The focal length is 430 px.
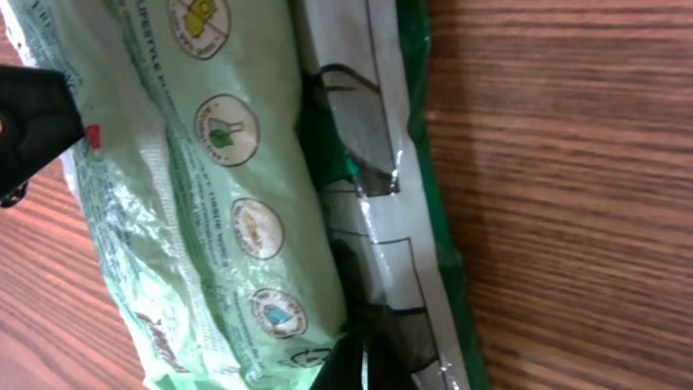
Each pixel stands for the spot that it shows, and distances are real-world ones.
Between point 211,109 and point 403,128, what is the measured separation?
34 mm

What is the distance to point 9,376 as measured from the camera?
0.313 metres

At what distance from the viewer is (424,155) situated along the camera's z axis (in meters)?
0.081

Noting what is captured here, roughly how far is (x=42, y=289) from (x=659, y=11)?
27.3cm

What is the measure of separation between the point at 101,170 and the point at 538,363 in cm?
10.9

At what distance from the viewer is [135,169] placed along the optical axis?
0.315 ft

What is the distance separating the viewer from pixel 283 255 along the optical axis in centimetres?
8.3

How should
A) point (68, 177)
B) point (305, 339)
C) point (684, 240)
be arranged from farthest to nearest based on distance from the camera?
point (68, 177)
point (305, 339)
point (684, 240)

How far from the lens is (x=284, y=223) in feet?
0.266

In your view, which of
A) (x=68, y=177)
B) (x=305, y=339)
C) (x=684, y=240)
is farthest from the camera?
(x=68, y=177)

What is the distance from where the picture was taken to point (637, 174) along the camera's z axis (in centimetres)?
6.9

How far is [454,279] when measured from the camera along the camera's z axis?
86 millimetres

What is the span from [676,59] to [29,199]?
236 mm

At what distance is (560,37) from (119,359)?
0.733 feet

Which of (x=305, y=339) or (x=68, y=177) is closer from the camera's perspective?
(x=305, y=339)

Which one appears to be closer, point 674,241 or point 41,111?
point 674,241

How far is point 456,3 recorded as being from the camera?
7.5cm

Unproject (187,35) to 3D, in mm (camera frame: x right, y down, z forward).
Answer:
(-27, -27, 73)

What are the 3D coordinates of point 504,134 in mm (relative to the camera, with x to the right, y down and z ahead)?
(30, -11, 79)

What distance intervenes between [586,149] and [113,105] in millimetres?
94

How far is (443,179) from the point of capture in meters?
0.088

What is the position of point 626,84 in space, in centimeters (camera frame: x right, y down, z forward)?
(4.5, -1.8, 6.6)
